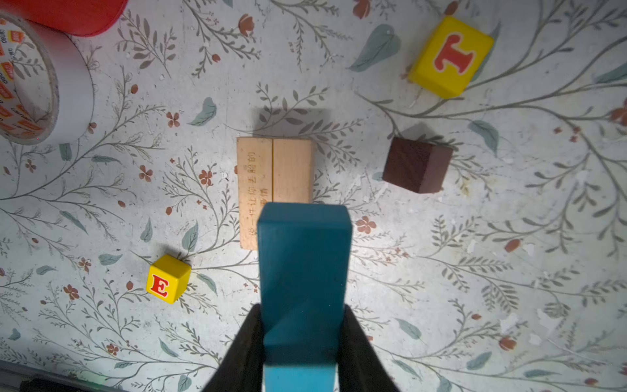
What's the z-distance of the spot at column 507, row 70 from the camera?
I'd estimate 134 mm.

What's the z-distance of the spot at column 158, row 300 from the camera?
I'd estimate 228 mm.

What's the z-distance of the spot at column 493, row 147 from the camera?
I'd estimate 144 mm.

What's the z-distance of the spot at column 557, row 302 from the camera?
I'd estimate 160 mm.

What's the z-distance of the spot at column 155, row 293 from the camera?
I'd estimate 200 mm.

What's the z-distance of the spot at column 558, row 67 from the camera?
I'd estimate 129 mm.

